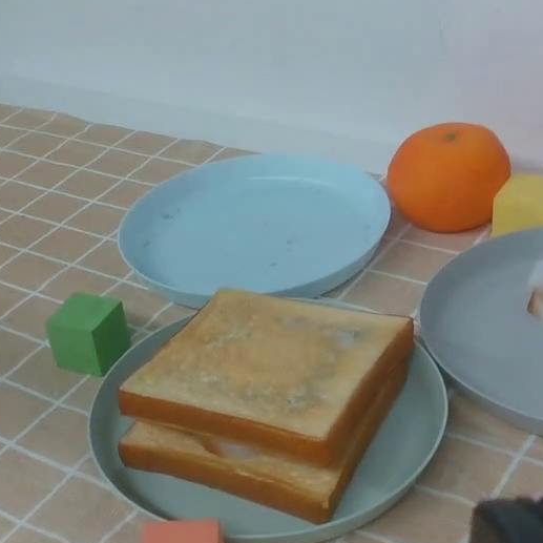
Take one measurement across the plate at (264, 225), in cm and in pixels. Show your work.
Actual size: about 18.6 cm
Edge pixels: (117, 240), (388, 217)
Size in pixels = sqrt((388 - 117)^2 + (240 - 217)^2) = 272 px
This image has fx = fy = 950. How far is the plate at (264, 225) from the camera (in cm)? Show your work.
Distance = focal length * actual size / size in pixels = 950 * 18.6 / 272 = 65.0 cm
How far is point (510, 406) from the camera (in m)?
0.470
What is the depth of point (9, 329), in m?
0.630
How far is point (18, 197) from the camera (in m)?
0.783
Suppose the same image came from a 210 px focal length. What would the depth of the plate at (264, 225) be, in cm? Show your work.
Distance = focal length * actual size / size in pixels = 210 * 18.6 / 272 = 14.4 cm
